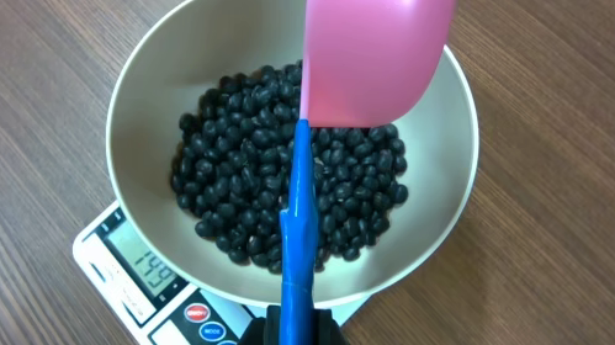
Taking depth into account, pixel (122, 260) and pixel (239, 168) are 4.0 inches apart.
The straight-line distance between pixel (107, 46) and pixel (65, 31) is 1.5 inches.
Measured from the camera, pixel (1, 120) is 11.4 inches away.
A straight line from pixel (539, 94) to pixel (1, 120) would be 15.9 inches long.
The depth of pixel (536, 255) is 10.5 inches.
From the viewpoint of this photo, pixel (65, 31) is 12.5 inches away.
